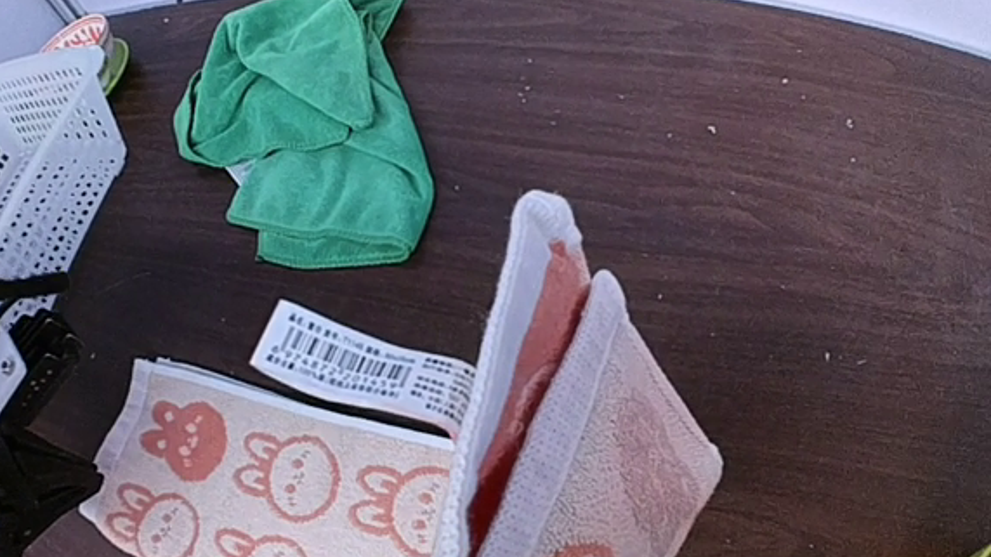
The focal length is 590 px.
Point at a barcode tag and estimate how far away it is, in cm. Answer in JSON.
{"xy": [334, 363], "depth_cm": 34.5}
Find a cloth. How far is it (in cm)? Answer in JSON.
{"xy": [294, 96], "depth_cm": 41.1}
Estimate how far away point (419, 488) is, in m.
0.30
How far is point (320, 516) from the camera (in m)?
0.30
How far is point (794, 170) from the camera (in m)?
0.34
